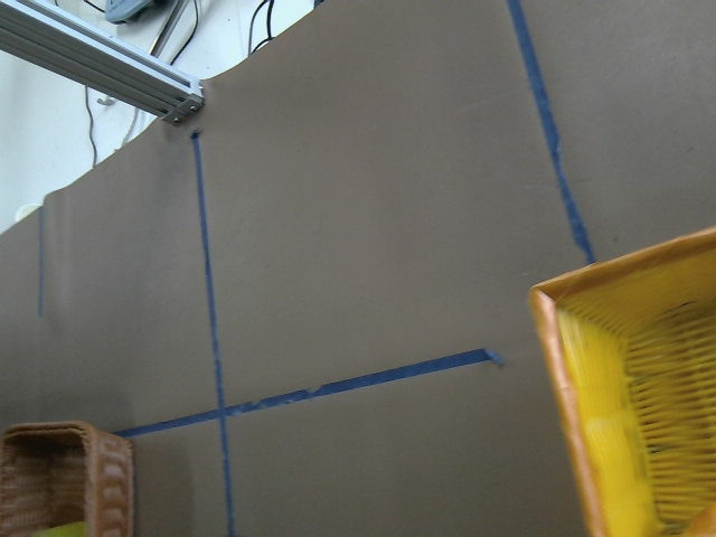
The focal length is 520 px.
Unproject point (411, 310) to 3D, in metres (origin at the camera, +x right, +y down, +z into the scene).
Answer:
(0.045, 0.038, 0.448)

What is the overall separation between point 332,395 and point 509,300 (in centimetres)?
18.8

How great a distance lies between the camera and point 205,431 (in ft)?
1.876

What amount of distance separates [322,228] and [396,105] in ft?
0.451

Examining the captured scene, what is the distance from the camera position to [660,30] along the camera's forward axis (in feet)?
1.198

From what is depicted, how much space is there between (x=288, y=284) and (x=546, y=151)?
277 millimetres

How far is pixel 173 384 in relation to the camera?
0.614 metres

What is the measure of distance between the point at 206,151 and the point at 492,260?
39.6cm

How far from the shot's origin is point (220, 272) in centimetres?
59.4

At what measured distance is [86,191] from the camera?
2.611 ft

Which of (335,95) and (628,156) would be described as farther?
(335,95)

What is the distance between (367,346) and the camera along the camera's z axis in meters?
0.468

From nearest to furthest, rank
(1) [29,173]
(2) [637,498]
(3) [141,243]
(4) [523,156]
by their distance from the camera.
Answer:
(2) [637,498] < (4) [523,156] < (3) [141,243] < (1) [29,173]

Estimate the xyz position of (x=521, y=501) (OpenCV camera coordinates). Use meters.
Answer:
(0.118, 0.170, 0.374)

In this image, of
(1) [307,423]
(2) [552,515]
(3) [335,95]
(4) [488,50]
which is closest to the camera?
(2) [552,515]

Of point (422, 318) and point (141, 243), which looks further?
point (141, 243)

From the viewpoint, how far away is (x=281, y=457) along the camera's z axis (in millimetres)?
506

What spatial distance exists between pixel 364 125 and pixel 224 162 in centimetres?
20.0

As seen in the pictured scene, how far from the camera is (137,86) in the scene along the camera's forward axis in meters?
0.600

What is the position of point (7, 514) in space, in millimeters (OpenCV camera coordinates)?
(-470, 330, 685)

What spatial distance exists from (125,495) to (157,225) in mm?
333

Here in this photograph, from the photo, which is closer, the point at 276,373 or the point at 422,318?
the point at 422,318

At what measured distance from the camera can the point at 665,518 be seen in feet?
1.048
